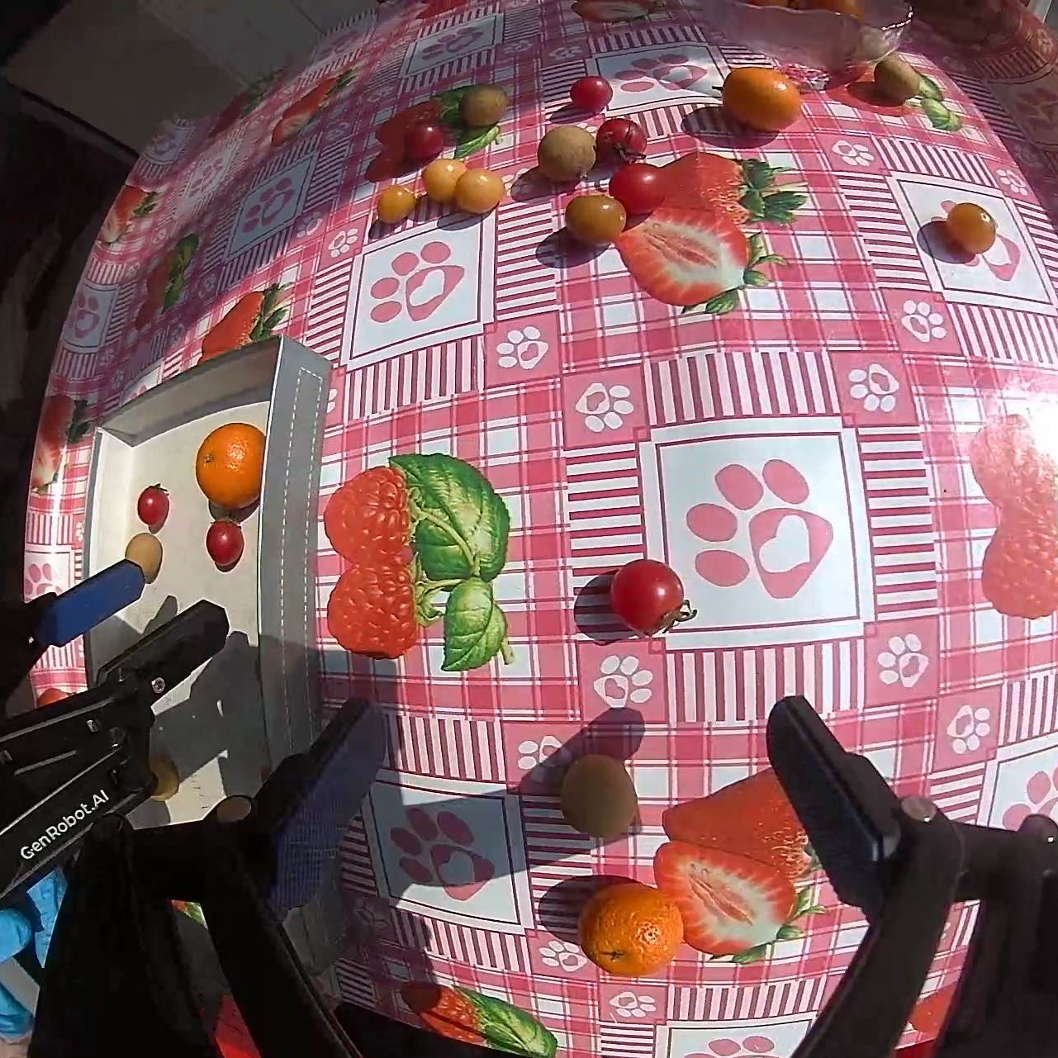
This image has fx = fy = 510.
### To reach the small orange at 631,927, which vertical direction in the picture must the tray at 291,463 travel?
down

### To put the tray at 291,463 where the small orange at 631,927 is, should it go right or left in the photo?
right

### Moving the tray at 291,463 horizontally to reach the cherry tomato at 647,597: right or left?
right

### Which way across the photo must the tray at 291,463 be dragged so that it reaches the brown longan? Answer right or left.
right

